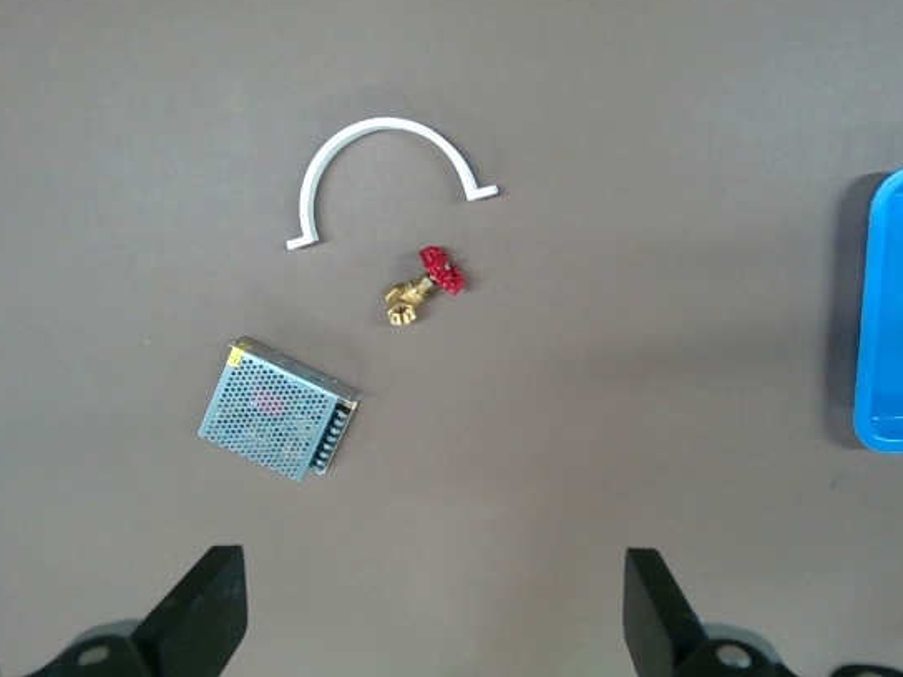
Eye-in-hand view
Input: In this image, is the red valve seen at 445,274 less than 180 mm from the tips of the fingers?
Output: No
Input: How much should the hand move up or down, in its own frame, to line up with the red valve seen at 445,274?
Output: 85 mm up
